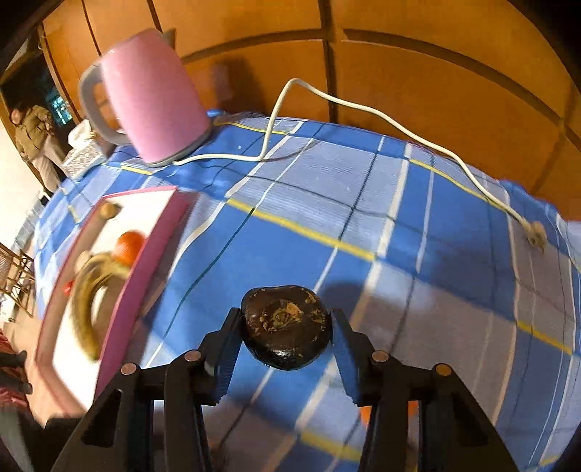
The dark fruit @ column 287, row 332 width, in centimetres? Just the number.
4.3
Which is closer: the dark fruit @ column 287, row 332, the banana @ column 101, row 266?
dark fruit
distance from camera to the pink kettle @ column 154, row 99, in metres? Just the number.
0.225
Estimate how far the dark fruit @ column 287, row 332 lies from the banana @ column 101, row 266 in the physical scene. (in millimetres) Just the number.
213
